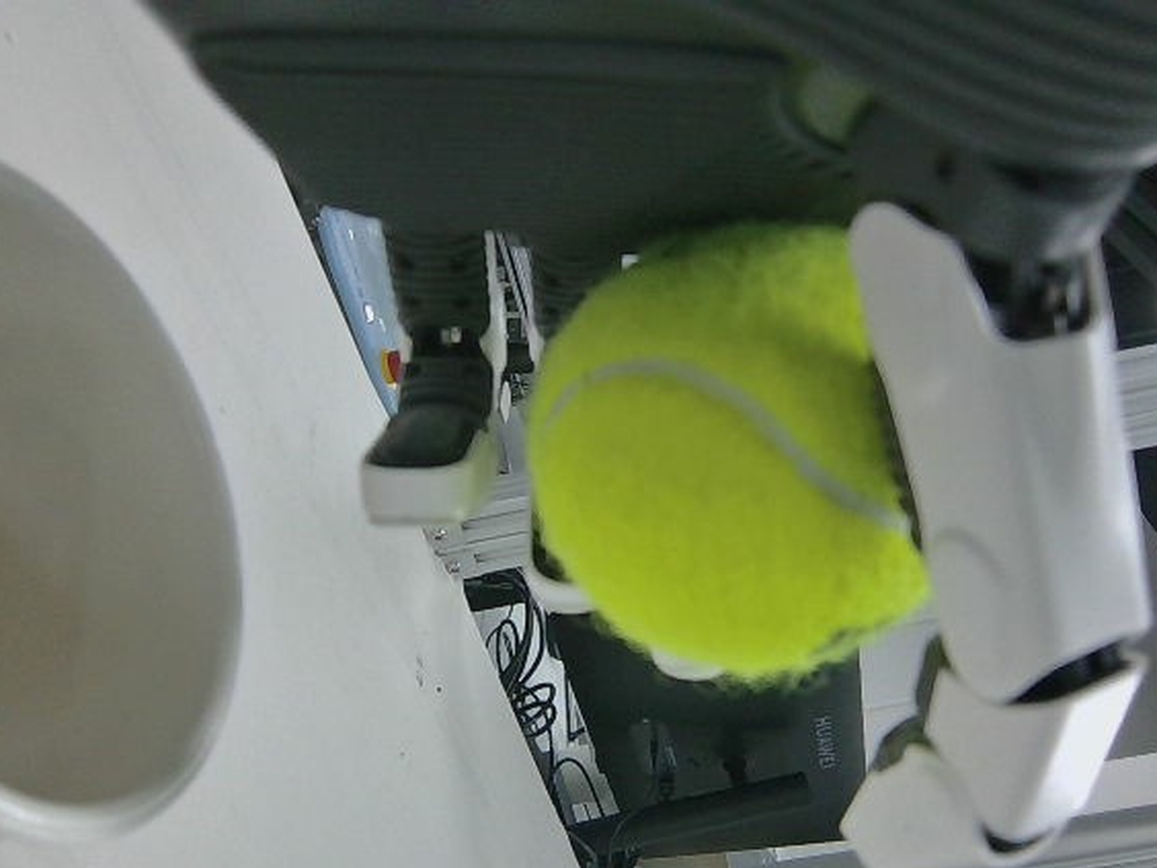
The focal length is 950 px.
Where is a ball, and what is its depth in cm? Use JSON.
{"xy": [735, 475], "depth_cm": 9.8}
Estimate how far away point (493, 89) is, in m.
0.083
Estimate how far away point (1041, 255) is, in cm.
7.3
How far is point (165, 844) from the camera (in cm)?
29.0
